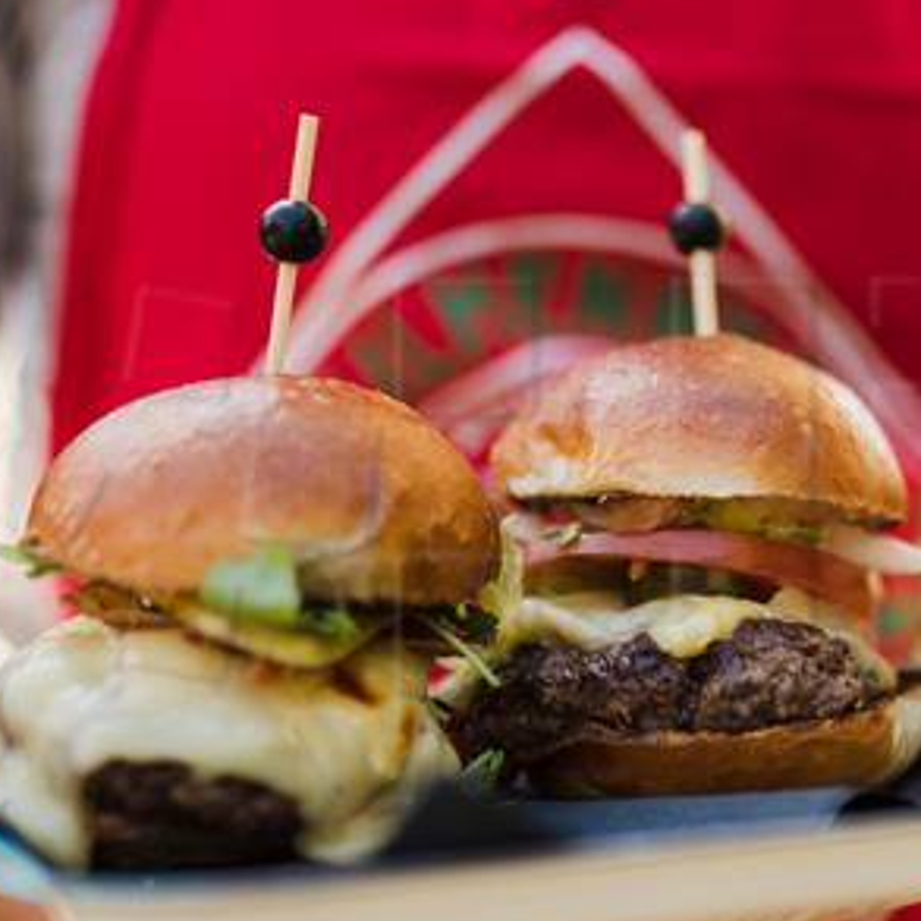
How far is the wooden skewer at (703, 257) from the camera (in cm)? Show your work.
Edge pixels: (693, 129), (710, 336)
Real span ≈ 4.2 cm
Span in the image = √((710 − 693)² + (336 − 129)²) = 208 px
Focal length ≈ 2280 px
Distance from the camera = focal length × real span / span in the image = 2280 × 4.2 / 208 = 46.0 cm
